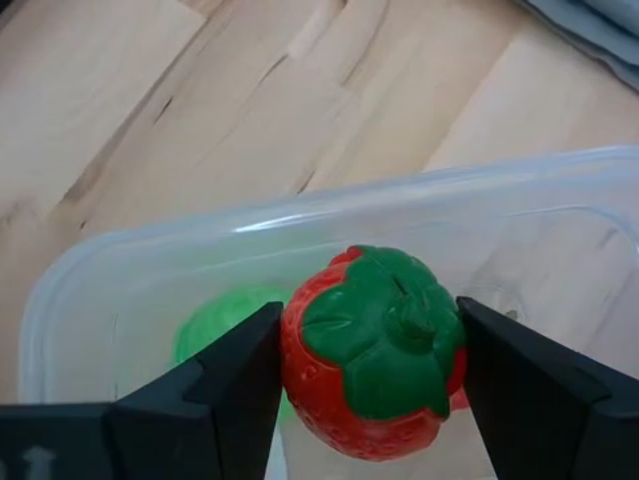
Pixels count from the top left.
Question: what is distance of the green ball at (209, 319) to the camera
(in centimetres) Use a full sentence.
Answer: The depth of the green ball at (209, 319) is 19 cm.

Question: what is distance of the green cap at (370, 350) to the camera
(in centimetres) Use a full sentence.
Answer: The depth of the green cap at (370, 350) is 8 cm.

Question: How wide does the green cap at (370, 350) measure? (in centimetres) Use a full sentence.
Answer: A grasp on the green cap at (370, 350) requires a jaw opening of about 3 cm.

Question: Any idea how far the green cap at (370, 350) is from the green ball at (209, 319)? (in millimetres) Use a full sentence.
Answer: The Euclidean distance from the green cap at (370, 350) to the green ball at (209, 319) measures 118 mm.

